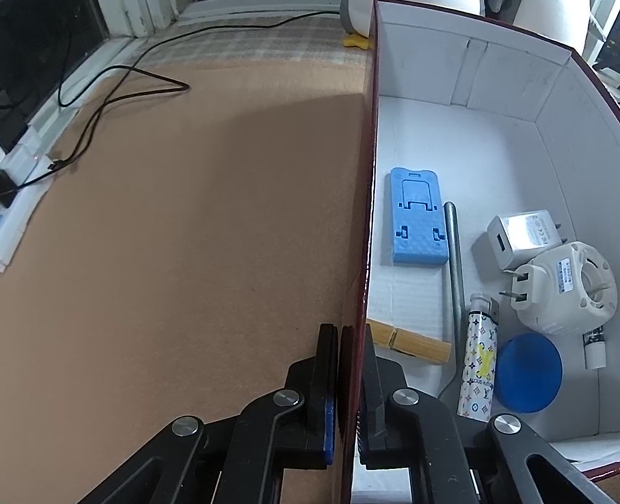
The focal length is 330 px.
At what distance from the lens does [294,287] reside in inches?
8.07

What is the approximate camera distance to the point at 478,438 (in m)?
0.063

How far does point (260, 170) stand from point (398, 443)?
0.732ft

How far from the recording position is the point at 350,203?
0.232 metres

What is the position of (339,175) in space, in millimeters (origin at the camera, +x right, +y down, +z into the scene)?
(22, -59, 245)

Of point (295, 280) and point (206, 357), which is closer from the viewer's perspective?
point (206, 357)

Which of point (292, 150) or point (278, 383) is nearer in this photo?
point (278, 383)

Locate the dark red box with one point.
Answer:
[366,193]

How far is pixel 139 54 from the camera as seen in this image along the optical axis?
38.9 cm

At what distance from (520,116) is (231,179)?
0.294 meters

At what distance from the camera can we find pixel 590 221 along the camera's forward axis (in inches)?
7.33

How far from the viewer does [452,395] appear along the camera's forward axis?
162mm

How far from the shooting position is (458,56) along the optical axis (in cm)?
23.4

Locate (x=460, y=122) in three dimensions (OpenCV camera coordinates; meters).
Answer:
(0.141, -0.125, 0.271)

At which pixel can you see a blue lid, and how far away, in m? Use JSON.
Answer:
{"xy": [528, 370], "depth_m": 0.154}

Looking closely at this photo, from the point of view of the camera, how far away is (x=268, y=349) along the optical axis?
0.617 feet

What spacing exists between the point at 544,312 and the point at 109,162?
0.378 m

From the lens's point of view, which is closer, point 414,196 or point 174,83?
point 414,196

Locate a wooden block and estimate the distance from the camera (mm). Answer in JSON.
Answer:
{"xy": [412, 344], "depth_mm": 171}

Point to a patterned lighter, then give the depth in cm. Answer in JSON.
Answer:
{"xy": [479, 363], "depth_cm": 15.6}

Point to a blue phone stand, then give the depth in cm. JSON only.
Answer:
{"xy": [417, 217], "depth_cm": 21.4}

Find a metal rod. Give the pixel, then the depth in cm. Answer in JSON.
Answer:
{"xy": [453, 268], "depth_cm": 20.1}

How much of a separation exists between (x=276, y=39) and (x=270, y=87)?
12.7cm
